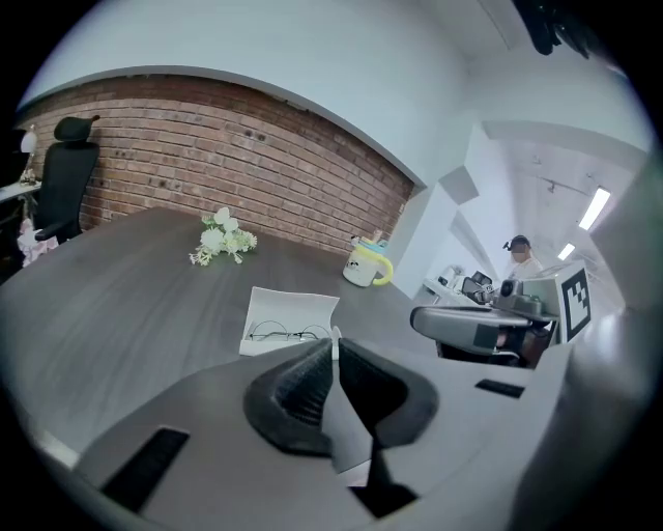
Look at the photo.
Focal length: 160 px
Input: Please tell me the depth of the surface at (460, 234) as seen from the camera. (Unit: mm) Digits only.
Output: 1569
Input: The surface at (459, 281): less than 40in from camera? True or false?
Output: false
